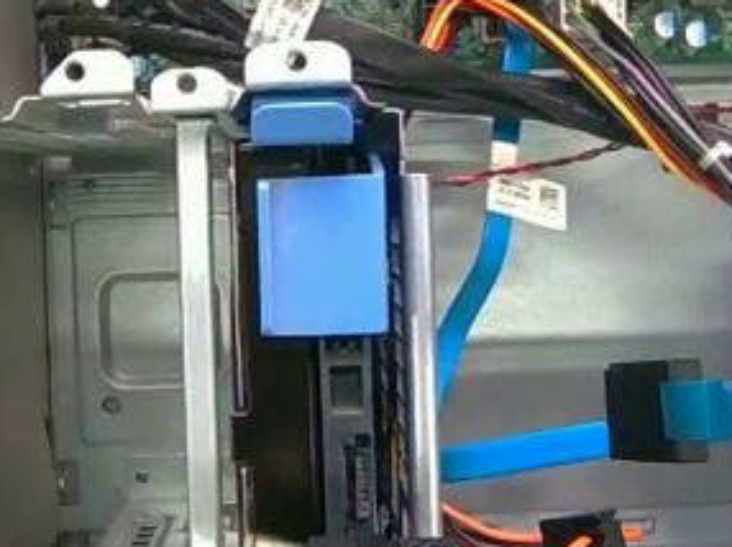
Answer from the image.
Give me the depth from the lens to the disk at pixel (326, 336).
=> 16.9 cm
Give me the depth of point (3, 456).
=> 25.2 cm
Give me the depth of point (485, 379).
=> 33.1 cm
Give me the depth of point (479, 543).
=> 22.6 cm
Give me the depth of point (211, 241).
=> 16.9 cm
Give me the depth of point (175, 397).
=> 31.8 cm
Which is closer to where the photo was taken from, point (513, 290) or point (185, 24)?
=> point (185, 24)
